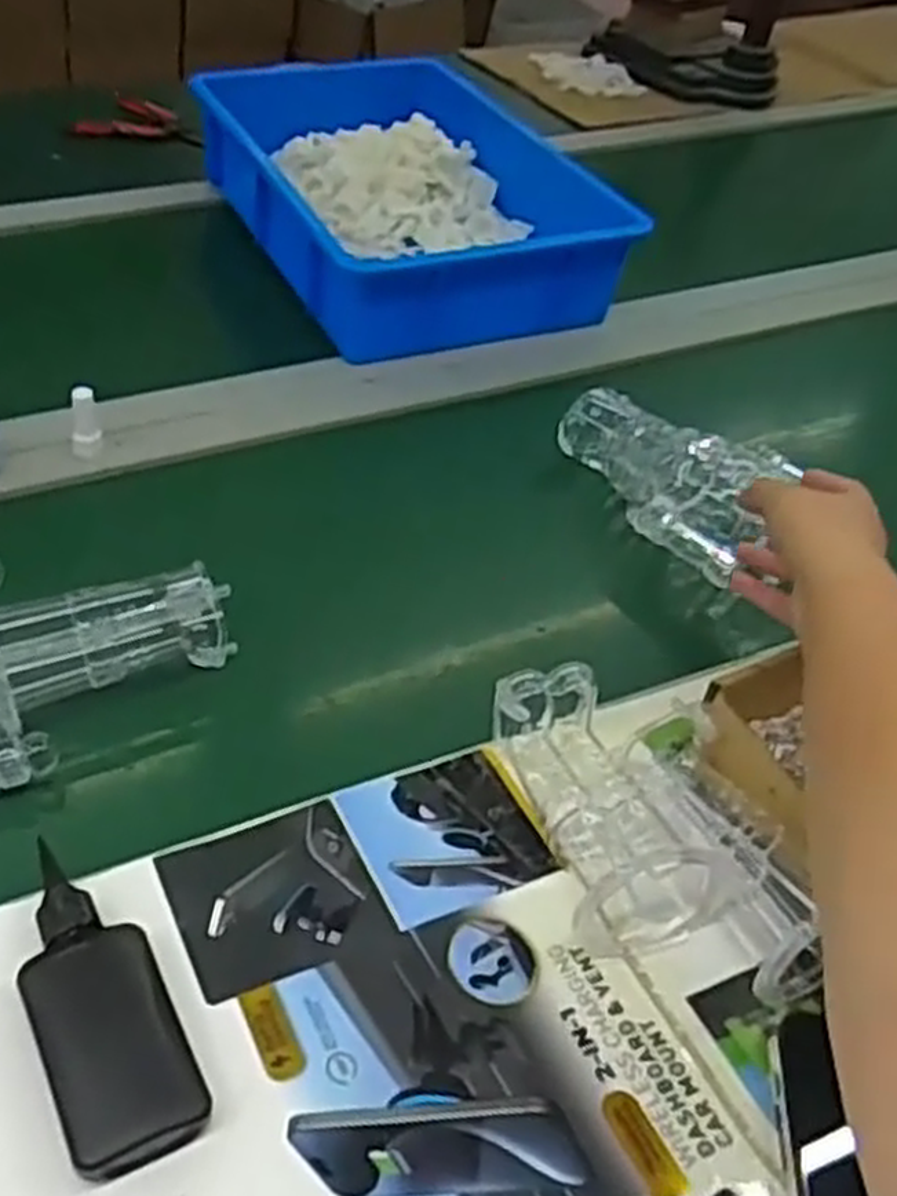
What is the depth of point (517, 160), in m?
0.91
